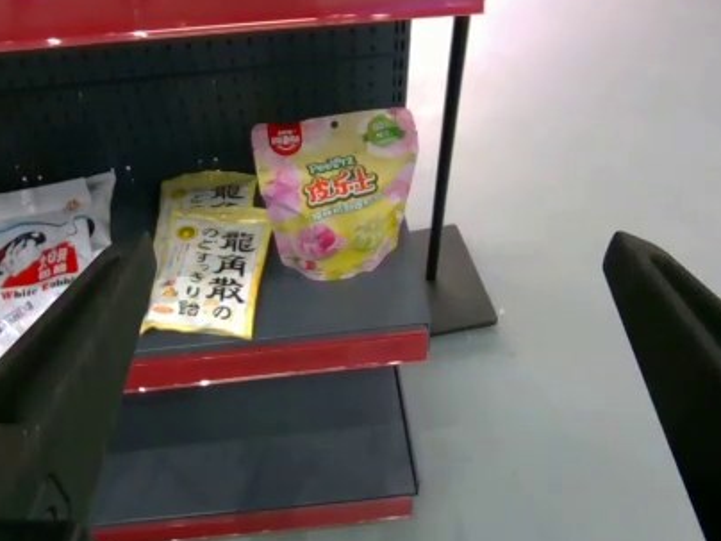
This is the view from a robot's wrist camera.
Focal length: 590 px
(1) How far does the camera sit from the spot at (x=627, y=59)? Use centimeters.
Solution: 177.9 cm
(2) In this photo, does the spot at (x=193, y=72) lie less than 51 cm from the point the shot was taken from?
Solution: no
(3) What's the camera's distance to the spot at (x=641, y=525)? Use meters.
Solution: 1.031 m
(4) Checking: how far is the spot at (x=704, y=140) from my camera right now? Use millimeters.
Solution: 1624 mm
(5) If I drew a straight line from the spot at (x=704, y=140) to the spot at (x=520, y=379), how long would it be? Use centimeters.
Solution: 94.0 cm
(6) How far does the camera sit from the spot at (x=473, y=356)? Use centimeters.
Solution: 122.0 cm
